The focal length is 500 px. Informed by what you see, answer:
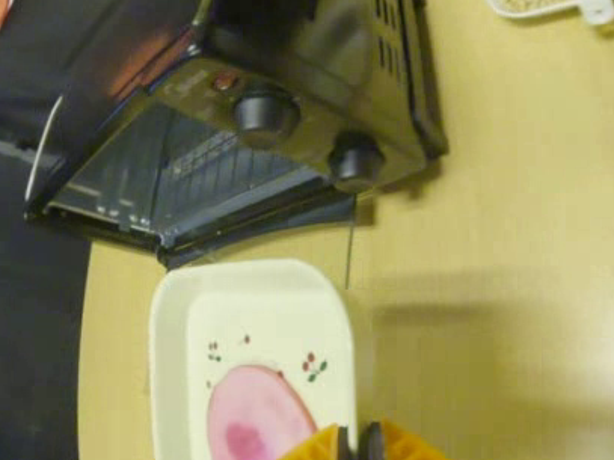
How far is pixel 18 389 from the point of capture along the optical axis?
1.010 metres

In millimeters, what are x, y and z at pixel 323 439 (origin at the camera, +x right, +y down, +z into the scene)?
(4, 71, 133)

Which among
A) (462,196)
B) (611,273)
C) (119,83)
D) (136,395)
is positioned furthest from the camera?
(136,395)

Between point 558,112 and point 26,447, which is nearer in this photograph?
point 558,112

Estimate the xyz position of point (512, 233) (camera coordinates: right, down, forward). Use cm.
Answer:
(13.0, 0.2, 28.8)

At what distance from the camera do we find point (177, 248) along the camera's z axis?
1.716ft

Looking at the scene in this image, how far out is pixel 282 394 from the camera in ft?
0.594

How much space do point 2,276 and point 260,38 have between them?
1110mm

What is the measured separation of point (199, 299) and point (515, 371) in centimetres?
18.7

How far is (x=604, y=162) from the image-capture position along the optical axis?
25.3cm

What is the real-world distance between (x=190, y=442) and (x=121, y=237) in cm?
34.4

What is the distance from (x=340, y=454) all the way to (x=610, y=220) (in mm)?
219

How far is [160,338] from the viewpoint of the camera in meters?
0.236

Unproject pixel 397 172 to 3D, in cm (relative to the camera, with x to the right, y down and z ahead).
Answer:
(6.2, -4.5, 32.5)

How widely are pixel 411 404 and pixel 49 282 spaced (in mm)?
1082

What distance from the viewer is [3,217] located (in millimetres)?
1050

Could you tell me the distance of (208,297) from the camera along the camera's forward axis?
0.233 metres

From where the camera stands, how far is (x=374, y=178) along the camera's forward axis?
0.302 m

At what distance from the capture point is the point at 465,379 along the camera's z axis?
0.281 meters

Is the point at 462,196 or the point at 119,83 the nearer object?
the point at 119,83

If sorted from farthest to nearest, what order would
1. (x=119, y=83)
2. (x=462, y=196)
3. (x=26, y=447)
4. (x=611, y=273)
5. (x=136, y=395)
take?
(x=26, y=447)
(x=136, y=395)
(x=462, y=196)
(x=119, y=83)
(x=611, y=273)

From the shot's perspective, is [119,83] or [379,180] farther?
[379,180]

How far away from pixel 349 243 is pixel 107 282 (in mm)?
566
